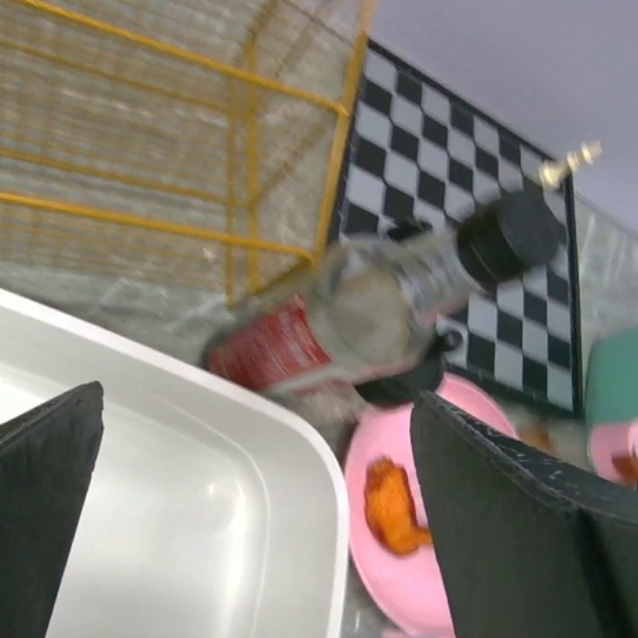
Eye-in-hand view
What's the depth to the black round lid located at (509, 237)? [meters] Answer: About 0.174 m from the camera.
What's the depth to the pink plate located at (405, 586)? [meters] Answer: About 0.403 m from the camera.
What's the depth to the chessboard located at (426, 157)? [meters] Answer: About 0.517 m from the camera.
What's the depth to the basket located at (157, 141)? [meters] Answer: About 0.408 m from the camera.
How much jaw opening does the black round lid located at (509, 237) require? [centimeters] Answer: Around 3.5 cm, I'd say.
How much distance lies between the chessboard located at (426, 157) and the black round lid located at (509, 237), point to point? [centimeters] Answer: Somewhere around 37.7 cm.
